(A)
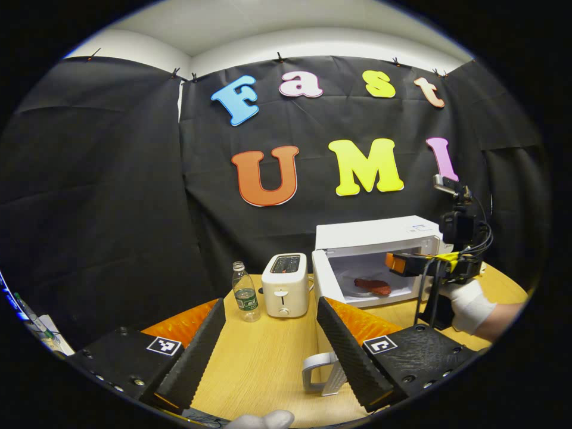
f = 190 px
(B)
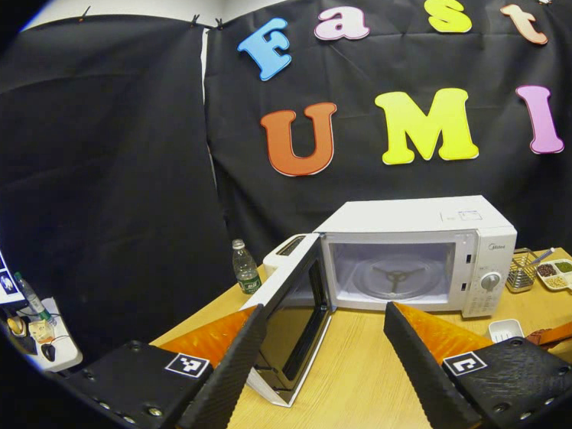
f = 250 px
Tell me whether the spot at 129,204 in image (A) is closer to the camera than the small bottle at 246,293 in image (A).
no
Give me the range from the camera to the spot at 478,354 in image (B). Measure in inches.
2.2
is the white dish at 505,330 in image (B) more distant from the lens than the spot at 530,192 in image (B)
no
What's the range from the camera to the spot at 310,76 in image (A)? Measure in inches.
29.6
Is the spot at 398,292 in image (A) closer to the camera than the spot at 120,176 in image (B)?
yes
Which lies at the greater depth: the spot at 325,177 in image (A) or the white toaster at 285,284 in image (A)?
spot at 325,177 in image (A)
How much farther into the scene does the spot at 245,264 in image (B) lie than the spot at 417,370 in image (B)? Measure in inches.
20.0
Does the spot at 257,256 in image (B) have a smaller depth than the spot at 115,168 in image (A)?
no
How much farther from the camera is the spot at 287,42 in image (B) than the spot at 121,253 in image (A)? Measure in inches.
10.1
